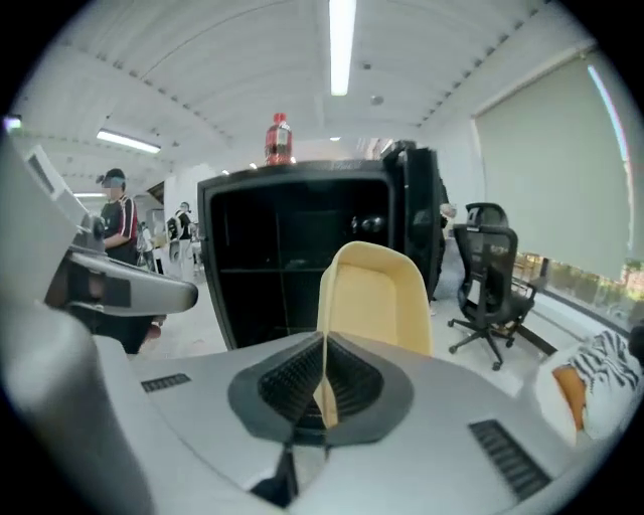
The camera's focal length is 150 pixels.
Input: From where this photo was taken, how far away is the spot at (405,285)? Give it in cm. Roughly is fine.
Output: Depth: 15 cm.
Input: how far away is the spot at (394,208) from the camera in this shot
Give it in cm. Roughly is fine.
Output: Close to 22 cm.
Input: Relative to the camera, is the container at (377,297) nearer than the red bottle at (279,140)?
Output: yep
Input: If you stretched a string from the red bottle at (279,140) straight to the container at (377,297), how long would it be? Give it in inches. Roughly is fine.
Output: They're about 13 in apart.
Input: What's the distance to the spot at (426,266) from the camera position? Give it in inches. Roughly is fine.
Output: Depth: 7 in.
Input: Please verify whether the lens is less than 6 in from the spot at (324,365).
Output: yep
